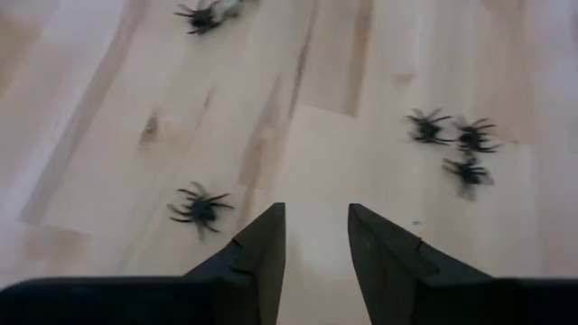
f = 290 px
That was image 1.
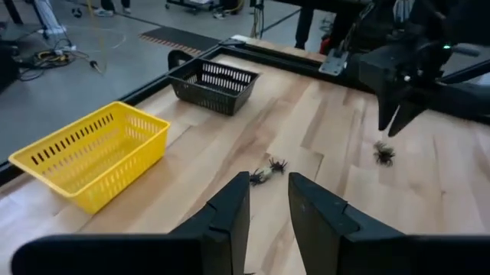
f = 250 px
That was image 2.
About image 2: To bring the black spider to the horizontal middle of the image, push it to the left.
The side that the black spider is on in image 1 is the right.
